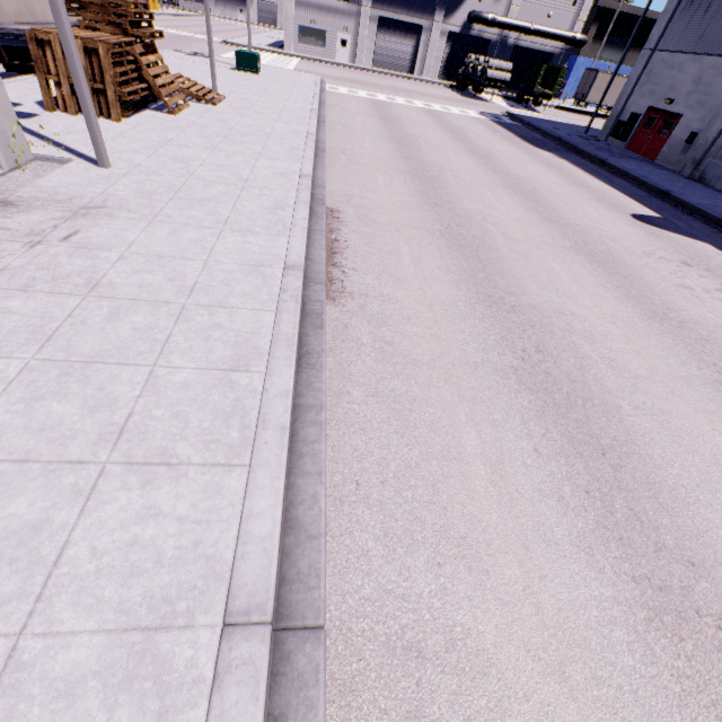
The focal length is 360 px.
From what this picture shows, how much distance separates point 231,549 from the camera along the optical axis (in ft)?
9.44

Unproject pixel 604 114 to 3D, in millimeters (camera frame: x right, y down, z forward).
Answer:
(29547, -29958, 43875)

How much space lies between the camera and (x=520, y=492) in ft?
13.0

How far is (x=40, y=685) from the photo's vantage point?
2.18 m

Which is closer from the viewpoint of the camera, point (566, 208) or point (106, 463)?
point (106, 463)

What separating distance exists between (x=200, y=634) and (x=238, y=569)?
1.43 feet

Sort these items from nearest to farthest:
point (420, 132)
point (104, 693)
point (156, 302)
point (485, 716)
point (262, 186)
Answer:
point (104, 693) → point (485, 716) → point (156, 302) → point (262, 186) → point (420, 132)

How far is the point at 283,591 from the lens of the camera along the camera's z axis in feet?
9.48

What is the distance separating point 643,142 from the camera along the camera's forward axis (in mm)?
22547

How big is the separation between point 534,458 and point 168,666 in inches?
156

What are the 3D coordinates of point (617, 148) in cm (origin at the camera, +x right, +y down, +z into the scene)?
(1676, -1389, 2358)

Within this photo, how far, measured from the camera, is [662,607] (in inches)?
130

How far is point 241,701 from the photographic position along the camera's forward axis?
2.25m

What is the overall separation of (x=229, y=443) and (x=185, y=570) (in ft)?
3.71

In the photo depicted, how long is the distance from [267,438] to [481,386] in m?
3.07

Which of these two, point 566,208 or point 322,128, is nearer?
point 566,208

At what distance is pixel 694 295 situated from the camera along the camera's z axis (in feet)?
28.4

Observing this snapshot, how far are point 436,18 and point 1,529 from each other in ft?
178

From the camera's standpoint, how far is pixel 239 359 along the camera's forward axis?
443 centimetres

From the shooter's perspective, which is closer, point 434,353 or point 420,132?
point 434,353

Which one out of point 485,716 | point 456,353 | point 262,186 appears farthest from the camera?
point 262,186

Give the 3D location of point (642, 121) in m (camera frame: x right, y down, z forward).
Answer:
(17.73, -15.10, 22.73)

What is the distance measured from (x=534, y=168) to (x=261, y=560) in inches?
749
